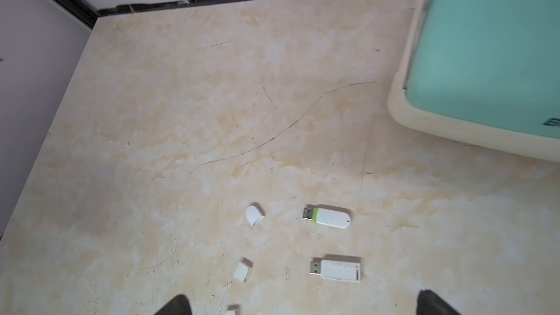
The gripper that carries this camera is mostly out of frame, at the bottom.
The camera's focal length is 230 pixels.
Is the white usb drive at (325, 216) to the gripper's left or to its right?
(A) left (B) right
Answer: B
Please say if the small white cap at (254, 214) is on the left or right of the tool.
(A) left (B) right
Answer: A
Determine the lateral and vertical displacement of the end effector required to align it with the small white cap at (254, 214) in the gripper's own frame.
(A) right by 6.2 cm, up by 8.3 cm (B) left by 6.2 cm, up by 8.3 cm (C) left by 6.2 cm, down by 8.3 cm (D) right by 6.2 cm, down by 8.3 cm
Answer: C
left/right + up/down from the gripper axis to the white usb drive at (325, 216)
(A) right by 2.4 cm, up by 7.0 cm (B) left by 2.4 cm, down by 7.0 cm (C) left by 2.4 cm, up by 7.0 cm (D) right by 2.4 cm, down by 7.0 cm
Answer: D
